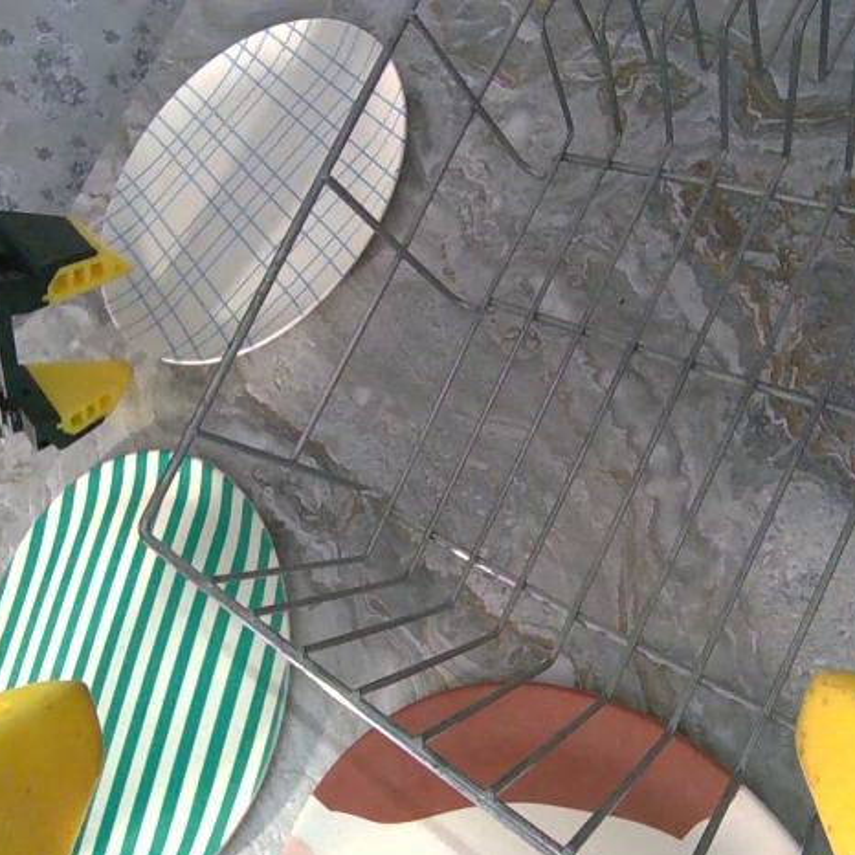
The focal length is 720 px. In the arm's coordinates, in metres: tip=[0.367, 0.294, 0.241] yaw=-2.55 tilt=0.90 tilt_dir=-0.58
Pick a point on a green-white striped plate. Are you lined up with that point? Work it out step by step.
Green-white striped plate: at (92, 610)
Spot straight below the gripper: (690, 710)
Offset right in the picture ≈ -0.345 m
Offset up in the picture ≈ 0.063 m
Picture right, in the arm's axes = (cos(yaw), sin(yaw)) = (cos(-2.55), sin(-2.55)) = (-0.830, -0.558)
Picture up, in the arm's axes = (-sin(yaw), cos(yaw)) = (0.558, -0.830)
Move = offset right × picture right + offset up × picture up = -0.345 × (-0.830, -0.558) + 0.063 × (0.558, -0.830) = (0.322, 0.140) m
Goal = tip + move = (0.367, 0.294) + (0.322, 0.140) = (0.689, 0.434) m
Distance to move = √(0.322² + 0.140²) = 0.351 m
Lined up (within 0.02 m)? 0.351 ≥ 0.02, so no
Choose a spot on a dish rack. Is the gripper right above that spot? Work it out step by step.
Dish rack: at (727, 129)
Spot straight below the gripper: (690, 710)
Offset right in the picture ≈ 0.050 m
Offset up in the picture ≈ 0.246 m
Picture right, in the arm's axes = (cos(yaw), sin(yaw)) = (cos(-2.55), sin(-2.55)) = (-0.830, -0.558)
Picture up, in the arm's axes = (-sin(yaw), cos(yaw)) = (0.558, -0.830)
Move = offset right × picture right + offset up × picture up = 0.050 × (-0.830, -0.558) + 0.246 × (0.558, -0.830) = (0.096, -0.232) m
Goal = tip + move = (0.367, 0.294) + (0.096, -0.232) = (0.463, 0.062) m
Distance to move = √(0.096² + (-0.232)²) = 0.251 m
Lined up (within 0.02 m)? 0.251 ≥ 0.02, so no
